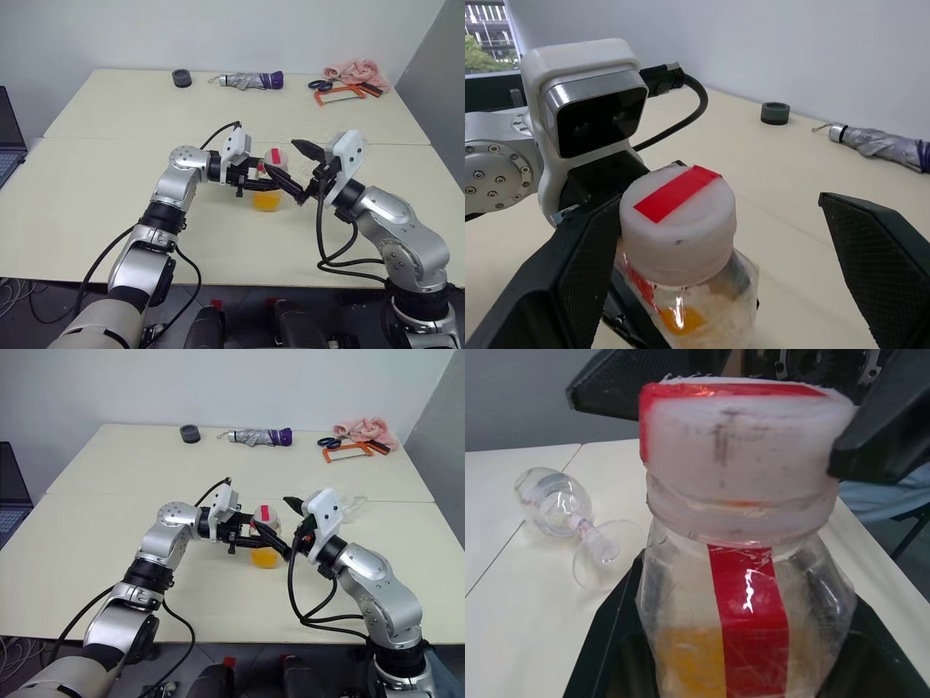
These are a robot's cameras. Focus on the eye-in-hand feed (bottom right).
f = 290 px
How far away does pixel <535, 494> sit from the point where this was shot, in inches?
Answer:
I'd say 11.4 in.
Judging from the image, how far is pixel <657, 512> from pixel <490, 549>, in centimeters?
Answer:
Estimated: 33.1 cm.
